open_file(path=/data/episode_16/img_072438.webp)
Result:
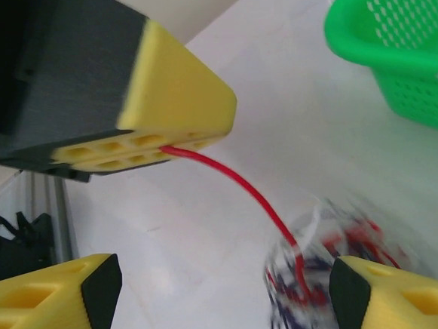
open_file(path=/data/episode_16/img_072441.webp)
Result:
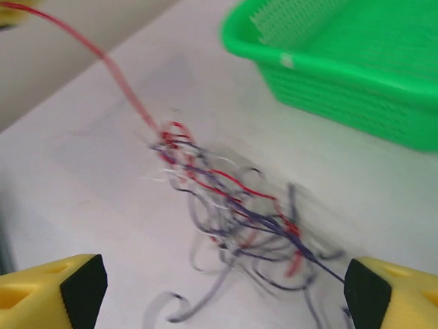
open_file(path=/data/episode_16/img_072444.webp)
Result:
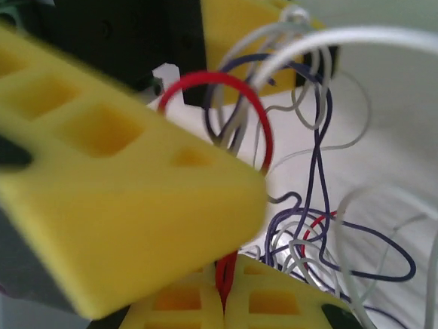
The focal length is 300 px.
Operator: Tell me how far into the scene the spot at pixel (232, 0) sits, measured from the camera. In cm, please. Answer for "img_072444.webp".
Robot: Its depth is about 11 cm.
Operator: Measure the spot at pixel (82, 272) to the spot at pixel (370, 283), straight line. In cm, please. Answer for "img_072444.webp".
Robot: About 16 cm.
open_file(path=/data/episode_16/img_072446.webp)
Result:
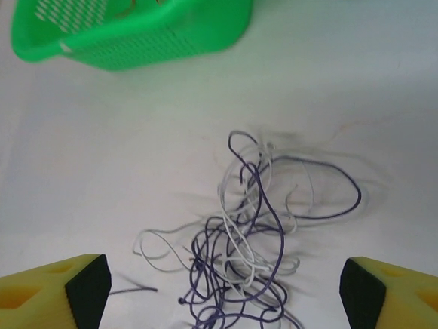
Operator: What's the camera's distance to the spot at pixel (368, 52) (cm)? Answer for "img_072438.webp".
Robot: 18 cm from the camera.
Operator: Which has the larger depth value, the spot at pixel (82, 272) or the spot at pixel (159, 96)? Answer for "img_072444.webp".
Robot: That would be the spot at pixel (159, 96).
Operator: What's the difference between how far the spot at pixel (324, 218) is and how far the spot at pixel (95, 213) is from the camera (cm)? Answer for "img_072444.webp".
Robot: by 14 cm
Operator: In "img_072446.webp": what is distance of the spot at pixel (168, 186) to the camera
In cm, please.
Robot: Somewhere near 28 cm.
